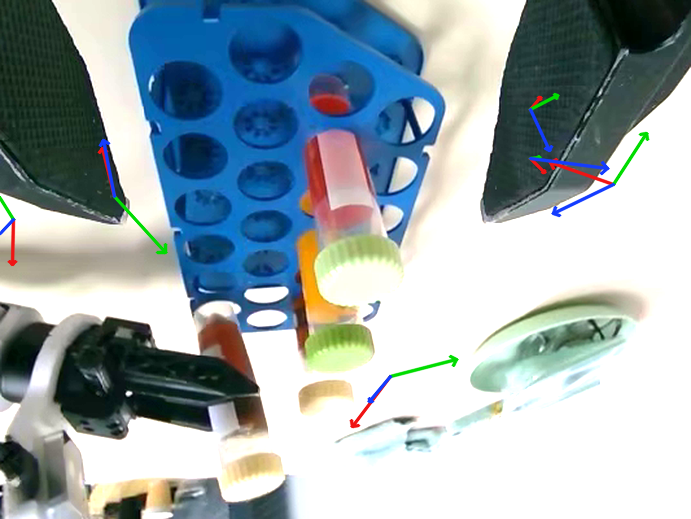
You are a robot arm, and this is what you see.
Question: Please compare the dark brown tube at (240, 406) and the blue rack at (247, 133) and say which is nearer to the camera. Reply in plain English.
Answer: In the depth comparison of the dark brown tube at (240, 406) and the blue rack at (247, 133), the closer one is the blue rack.

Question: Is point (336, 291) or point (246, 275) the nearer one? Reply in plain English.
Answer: Of point (336, 291) and point (246, 275), the lower depth value goes to point (336, 291).

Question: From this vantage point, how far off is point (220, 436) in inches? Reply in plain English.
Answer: Point (220, 436) has a depth from the camera of 10.6 inches.

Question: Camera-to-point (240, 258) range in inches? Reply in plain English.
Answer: Seen from the camera, point (240, 258) lies at a depth of 11.5 inches.

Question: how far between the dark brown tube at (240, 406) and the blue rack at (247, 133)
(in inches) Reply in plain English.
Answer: The distance of the dark brown tube at (240, 406) from the blue rack at (247, 133) is about 5.7 inches.

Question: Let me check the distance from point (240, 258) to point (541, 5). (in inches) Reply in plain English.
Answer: Taking depth into account, point (240, 258) and point (541, 5) are 9.4 inches apart.

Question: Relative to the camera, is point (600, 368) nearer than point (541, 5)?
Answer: No.

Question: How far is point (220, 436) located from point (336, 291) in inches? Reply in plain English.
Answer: As the crow flies, point (220, 436) to point (336, 291) is 4.8 inches.

